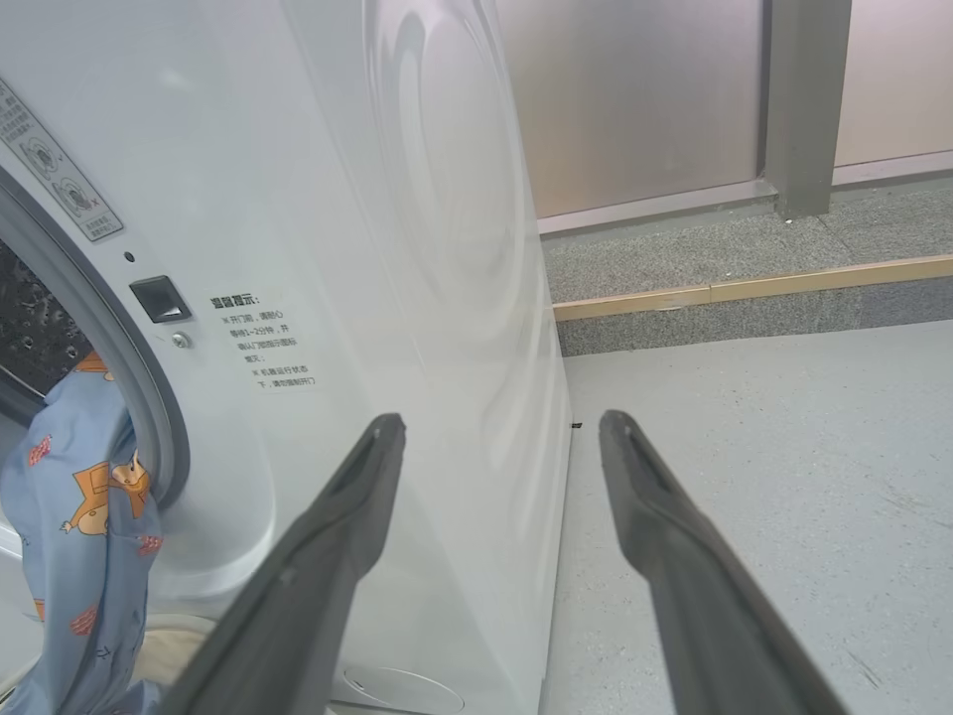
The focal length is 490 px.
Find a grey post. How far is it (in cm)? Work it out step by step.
Position in the image: (789, 177)
Endpoints: (768, 108), (839, 109)
Span in pixels = √((839 - 768)² + (109 - 108)²) = 71 px
Real span ≈ 12.5 cm
Depth = focal length · real span / span in pixels = 490 · 12.5 / 71 = 86.3 cm
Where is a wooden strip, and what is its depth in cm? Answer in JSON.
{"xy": [948, 264], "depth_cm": 75.1}
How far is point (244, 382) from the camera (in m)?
0.228
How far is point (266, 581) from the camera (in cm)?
6.6
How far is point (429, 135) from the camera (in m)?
0.299
